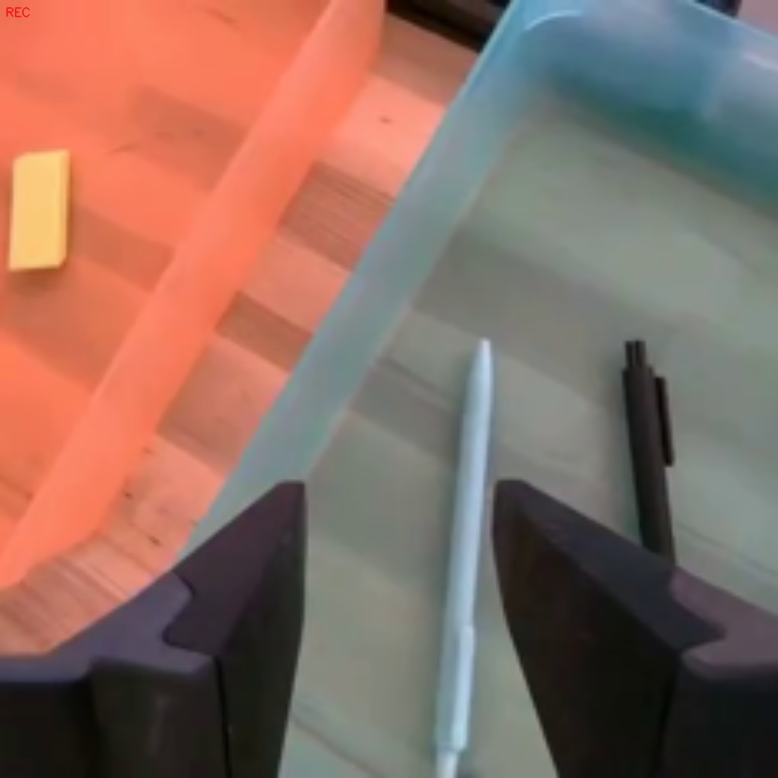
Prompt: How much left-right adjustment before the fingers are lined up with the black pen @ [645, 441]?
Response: It's 9.0 cm to the right.

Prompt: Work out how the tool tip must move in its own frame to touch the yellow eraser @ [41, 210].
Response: 12.7 cm to the left, 2.6 cm up and 18.0 cm forward from the fingertips.

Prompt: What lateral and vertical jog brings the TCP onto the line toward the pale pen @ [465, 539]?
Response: Move 3.1 cm to the right and 7.6 cm down to align with the pale pen @ [465, 539].

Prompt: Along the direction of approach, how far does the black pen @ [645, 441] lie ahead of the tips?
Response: That'd be 11.7 cm.

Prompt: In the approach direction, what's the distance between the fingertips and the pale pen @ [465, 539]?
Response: About 11.1 cm.

